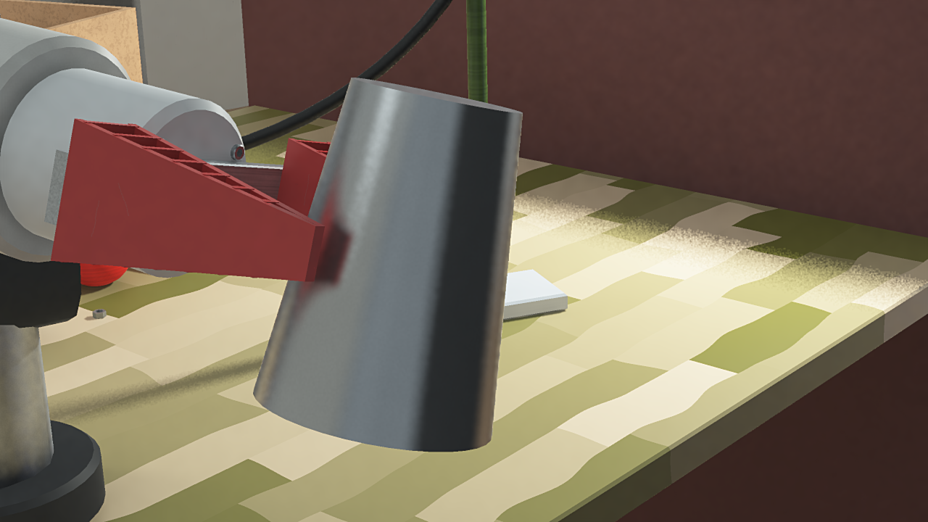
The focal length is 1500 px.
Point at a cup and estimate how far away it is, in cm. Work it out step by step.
Pixel: (402, 275)
Endpoints: (366, 444), (439, 93)
Span in pixels = √((439 − 366)² + (444 − 93)²) = 359 px
True span ≈ 9.1 cm
Depth = focal length × true span ÷ span in pixels = 1500 × 9.1 ÷ 359 = 38.0 cm
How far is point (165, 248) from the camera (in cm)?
39.0
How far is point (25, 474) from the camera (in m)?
0.896
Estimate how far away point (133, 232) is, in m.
0.392
